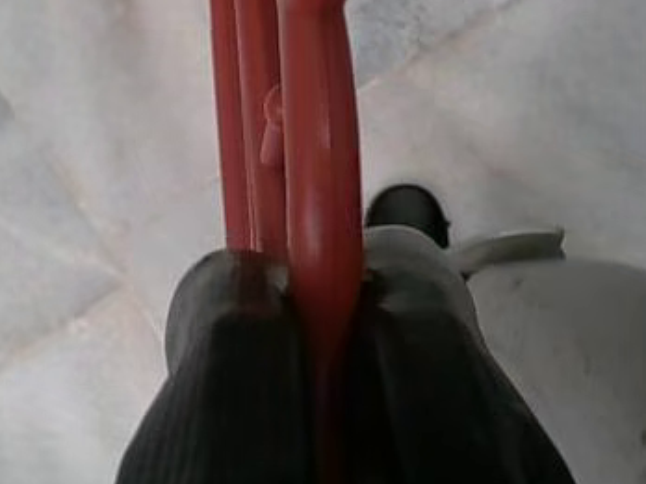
Pixel column 155, row 43 to pixel column 368, row 15, how far, in cm?
18.0 cm
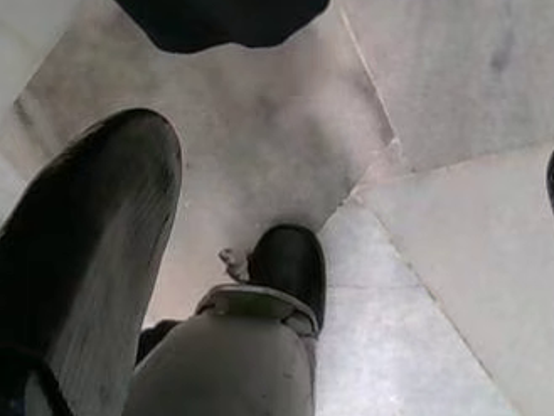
Pixel column 445, row 51 to pixel column 327, row 98, how far, in cm?
11.6 cm
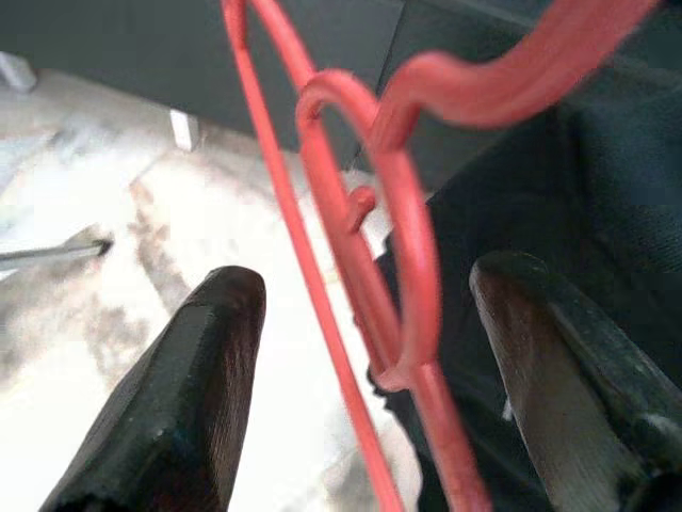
Pixel column 139, row 288 to pixel column 92, row 369, how far, in cm?
16.2 cm
